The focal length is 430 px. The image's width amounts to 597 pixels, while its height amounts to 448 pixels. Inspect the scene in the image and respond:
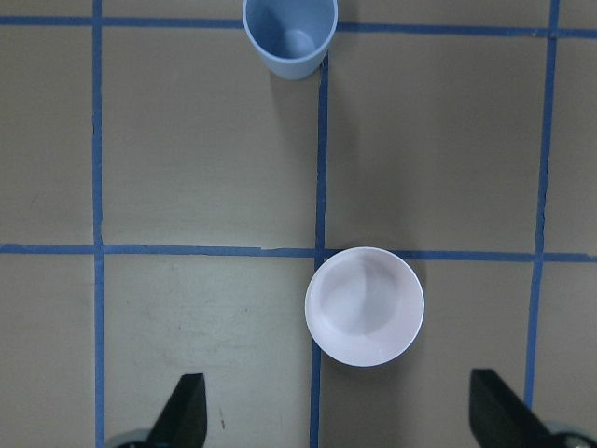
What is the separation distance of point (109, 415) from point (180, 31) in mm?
429

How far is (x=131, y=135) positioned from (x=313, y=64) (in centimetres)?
21.0

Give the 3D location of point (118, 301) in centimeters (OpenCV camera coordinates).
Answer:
(-20.1, 8.4, 47.7)

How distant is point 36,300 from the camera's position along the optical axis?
18.73 inches

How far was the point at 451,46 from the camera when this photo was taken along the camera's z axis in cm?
46.0

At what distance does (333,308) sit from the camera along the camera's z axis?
0.48 meters

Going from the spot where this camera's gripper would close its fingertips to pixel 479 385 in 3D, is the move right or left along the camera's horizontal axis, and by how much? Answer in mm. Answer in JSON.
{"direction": "right", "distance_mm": 44}

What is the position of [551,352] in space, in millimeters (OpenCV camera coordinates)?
(281, 142, 484)

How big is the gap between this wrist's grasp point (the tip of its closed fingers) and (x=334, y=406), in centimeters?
35.9

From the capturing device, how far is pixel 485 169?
0.47 metres

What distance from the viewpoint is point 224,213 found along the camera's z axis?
47.1 centimetres

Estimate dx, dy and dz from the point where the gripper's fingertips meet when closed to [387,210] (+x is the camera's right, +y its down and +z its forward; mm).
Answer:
(82, -74, 312)

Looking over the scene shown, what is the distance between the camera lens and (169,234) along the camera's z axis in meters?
0.47

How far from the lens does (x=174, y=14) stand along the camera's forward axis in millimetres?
455

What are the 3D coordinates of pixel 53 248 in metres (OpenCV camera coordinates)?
(-0.270, 0.025, 0.472)

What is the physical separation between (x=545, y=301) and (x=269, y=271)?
30.8cm

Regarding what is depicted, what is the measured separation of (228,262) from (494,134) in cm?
32.1

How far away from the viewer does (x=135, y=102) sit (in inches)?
18.17

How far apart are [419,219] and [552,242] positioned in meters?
0.15

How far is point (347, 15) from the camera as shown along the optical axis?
457mm

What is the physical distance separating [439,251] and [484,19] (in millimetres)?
252

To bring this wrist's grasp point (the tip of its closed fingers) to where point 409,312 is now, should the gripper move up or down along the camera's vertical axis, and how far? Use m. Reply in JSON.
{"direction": "down", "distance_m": 0.032}
